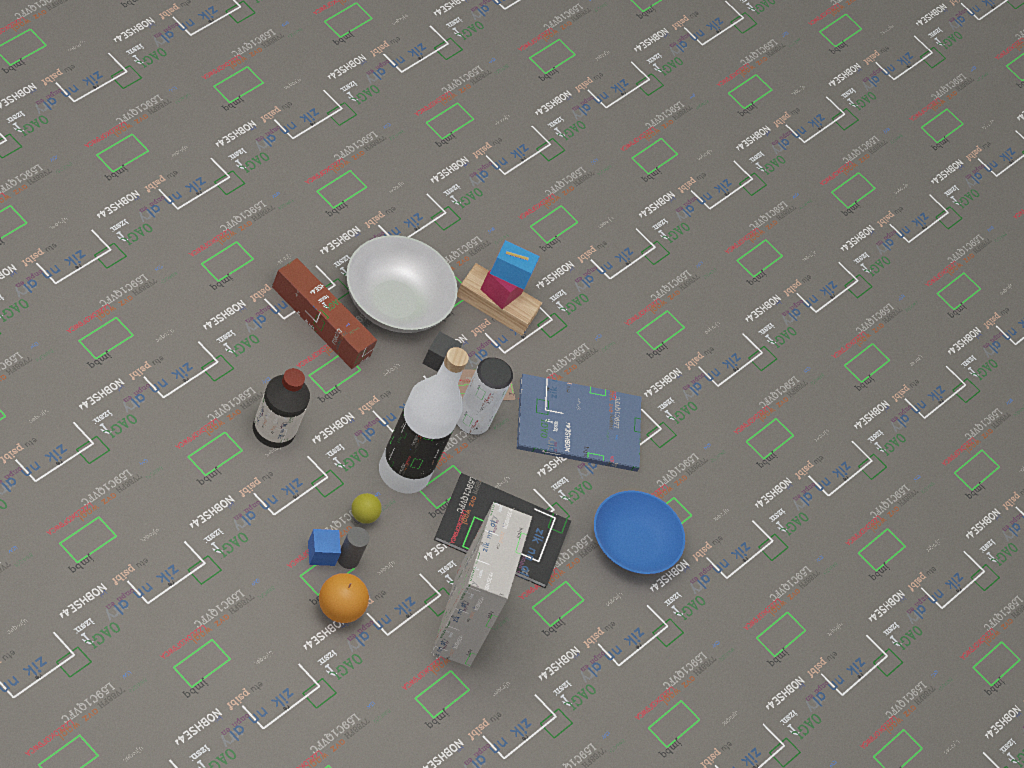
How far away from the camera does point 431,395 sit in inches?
163.02

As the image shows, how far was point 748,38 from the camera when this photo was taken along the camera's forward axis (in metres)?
4.97

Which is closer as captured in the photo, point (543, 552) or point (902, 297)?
point (543, 552)

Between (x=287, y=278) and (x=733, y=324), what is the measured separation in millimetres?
709

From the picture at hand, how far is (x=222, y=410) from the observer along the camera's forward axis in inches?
169.40

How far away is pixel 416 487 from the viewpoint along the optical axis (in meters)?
4.30

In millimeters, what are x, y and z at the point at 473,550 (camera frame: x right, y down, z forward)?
(-52, 227, 4128)

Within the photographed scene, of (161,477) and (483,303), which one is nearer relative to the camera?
(161,477)

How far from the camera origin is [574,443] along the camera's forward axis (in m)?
4.42

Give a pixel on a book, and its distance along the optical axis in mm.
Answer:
(579, 422), 4446 mm

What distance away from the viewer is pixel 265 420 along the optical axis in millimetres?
4250

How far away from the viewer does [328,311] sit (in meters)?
4.39

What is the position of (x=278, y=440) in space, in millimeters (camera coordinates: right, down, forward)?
(-330, 80, 4276)

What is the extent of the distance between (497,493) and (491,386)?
6.37 inches

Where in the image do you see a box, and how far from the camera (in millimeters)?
(324, 313), 4385 millimeters

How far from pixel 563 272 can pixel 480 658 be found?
27.35 inches

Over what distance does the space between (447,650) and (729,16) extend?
53.10 inches

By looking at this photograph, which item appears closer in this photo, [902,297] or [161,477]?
[161,477]

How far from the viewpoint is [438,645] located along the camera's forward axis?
13.649 ft
